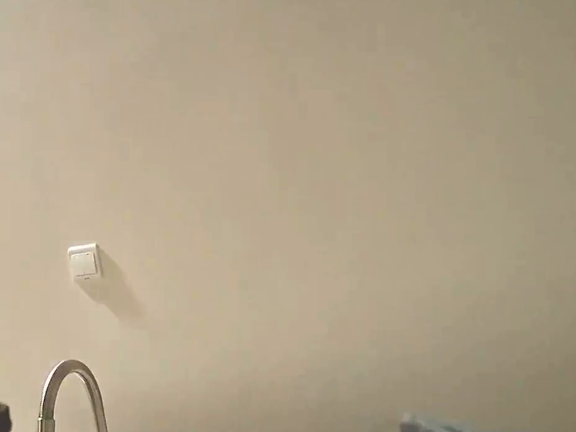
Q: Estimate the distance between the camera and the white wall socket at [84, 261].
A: about 139.6 cm
